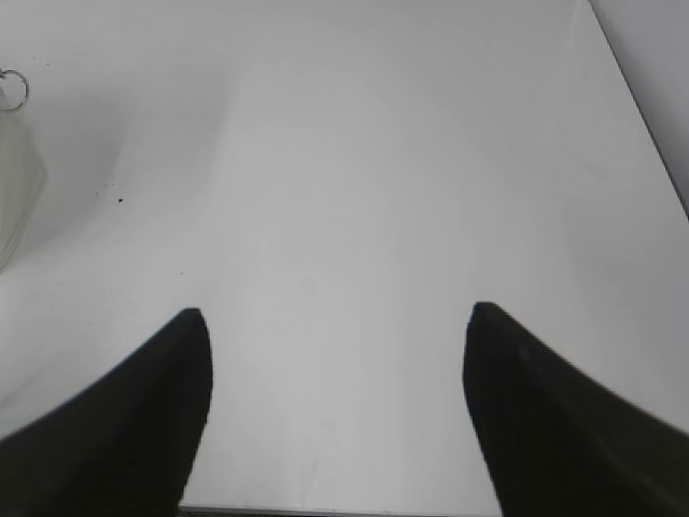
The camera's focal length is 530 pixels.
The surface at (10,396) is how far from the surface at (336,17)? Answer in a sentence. Taking depth into account, the surface at (336,17) and the surface at (10,396) are 45.6 cm apart.
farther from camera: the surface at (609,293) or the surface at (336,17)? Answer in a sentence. Between the surface at (336,17) and the surface at (609,293), the one that lies farther from the camera is the surface at (336,17).
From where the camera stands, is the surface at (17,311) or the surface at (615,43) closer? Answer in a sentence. Comparing how far the surface at (17,311) and the surface at (615,43) are from the camera, the nearer is the surface at (17,311).
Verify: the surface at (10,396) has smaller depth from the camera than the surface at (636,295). yep
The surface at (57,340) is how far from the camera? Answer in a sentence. The range from the camera to the surface at (57,340) is 34.1 cm.
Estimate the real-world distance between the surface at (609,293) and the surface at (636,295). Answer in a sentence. The real-world distance between the surface at (609,293) and the surface at (636,295) is approximately 2.0 cm.
